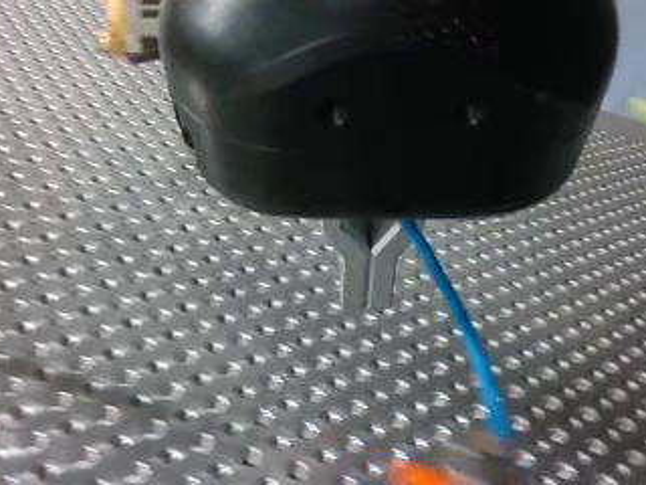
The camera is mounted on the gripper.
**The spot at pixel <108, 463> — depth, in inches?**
about 9.3 in

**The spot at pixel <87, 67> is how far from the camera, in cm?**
about 47.4 cm

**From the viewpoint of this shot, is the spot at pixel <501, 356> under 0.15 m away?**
no

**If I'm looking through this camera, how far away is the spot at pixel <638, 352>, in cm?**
about 36.8 cm

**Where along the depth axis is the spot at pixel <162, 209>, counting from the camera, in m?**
about 0.362 m

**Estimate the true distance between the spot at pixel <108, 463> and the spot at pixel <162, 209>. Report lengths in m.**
about 0.165 m

